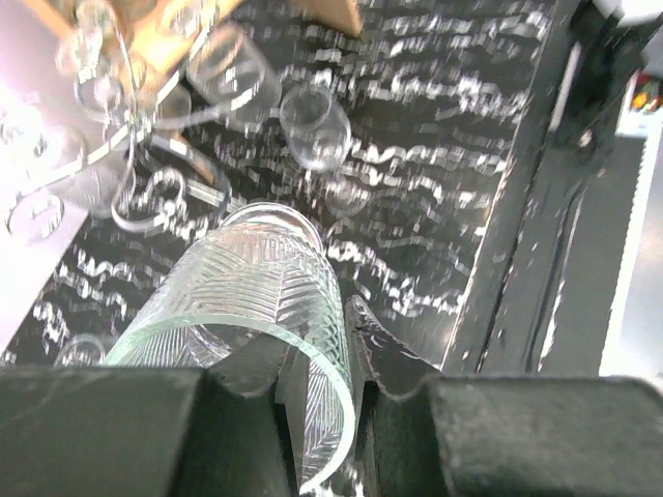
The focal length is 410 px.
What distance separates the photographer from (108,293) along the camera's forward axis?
0.687 m

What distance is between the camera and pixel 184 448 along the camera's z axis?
30 mm

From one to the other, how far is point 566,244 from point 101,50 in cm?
55.6

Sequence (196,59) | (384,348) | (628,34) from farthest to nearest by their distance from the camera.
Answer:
(628,34), (196,59), (384,348)

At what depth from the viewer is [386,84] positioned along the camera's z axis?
68.9cm

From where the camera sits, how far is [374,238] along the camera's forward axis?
1.934ft

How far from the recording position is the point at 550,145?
0.565m

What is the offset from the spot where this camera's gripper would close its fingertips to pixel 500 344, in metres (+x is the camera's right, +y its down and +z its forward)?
(0.206, 0.093, 0.341)

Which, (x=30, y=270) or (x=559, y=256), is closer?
(x=559, y=256)

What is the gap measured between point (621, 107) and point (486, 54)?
0.717ft

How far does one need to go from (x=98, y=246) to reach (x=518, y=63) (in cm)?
78.3

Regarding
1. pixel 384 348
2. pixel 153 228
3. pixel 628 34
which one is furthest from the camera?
pixel 153 228

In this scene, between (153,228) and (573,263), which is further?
(153,228)

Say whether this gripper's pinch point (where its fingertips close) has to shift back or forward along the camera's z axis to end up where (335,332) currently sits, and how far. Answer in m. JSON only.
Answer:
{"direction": "back", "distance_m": 0.033}

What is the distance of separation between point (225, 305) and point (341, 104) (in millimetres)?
661

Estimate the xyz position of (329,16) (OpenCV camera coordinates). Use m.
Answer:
(-0.006, -0.454, 0.770)

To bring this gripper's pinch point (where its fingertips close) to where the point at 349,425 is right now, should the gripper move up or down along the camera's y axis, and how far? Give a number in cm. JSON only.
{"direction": "down", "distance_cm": 2.9}

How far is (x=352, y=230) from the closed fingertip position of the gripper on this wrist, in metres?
0.459

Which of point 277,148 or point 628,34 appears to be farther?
point 277,148

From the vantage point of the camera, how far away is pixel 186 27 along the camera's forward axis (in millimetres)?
350

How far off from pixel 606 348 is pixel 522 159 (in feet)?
0.892

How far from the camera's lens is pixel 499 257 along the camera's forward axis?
20.96 inches

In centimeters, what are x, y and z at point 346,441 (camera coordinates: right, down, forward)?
(0.4, 5.5, 11.7)

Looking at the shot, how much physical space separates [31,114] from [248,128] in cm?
41.8

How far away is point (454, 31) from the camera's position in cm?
69.2

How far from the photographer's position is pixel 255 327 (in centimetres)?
9.9

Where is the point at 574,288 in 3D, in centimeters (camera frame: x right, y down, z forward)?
(29.4, 4.4, 48.8)
